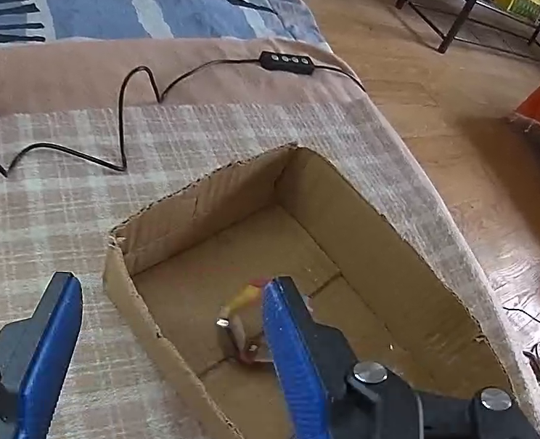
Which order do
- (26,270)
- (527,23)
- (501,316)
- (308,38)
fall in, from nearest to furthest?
(26,270), (501,316), (308,38), (527,23)

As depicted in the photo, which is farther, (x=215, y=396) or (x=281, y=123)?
(x=281, y=123)

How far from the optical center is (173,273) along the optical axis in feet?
0.971

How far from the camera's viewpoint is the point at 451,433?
71 millimetres

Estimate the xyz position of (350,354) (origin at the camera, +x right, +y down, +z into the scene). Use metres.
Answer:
(0.018, 0.028, 0.091)

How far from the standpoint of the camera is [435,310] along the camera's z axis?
12.15 inches

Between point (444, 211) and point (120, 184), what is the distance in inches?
12.41

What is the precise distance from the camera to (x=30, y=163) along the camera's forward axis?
302 mm

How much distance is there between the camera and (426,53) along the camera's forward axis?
61.64 inches

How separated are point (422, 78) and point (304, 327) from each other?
4.871 feet

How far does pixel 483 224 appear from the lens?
1067mm

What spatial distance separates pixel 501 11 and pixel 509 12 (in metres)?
0.073

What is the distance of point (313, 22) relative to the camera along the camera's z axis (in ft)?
2.077

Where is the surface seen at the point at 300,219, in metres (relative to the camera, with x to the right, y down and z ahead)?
(0.024, 0.000, 0.357)

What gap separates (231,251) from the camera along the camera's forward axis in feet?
1.058

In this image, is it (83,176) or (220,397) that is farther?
(83,176)

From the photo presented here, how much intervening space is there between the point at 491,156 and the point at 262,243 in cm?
121.0

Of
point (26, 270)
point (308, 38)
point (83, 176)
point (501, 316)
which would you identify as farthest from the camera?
point (308, 38)

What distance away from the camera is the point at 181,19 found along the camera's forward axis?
1.692 ft

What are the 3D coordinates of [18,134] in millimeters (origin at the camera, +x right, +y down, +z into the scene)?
(-198, -66, 312)

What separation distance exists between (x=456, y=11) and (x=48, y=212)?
2.358 meters

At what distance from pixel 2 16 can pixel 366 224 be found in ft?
1.477

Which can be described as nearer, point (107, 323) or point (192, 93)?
point (107, 323)
